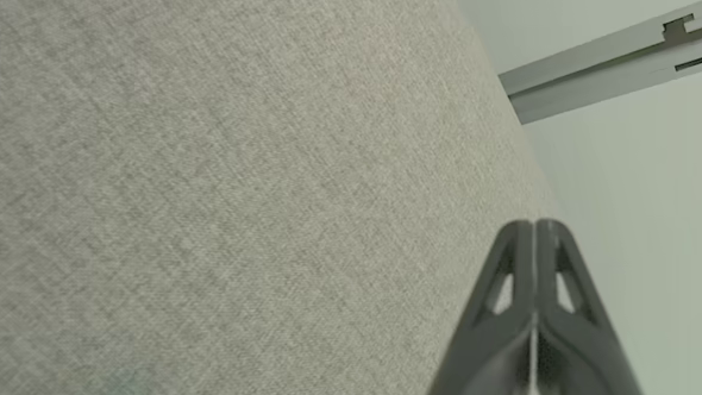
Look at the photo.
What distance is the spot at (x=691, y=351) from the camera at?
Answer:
838 millimeters.
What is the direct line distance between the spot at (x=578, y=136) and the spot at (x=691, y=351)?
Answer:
439 millimeters.
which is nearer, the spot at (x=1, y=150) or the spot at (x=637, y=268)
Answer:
The spot at (x=1, y=150).
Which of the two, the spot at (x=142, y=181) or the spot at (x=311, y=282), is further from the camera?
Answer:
The spot at (x=311, y=282).
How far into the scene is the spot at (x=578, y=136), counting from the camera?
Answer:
714 millimeters.
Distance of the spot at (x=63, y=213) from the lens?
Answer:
158 millimeters.
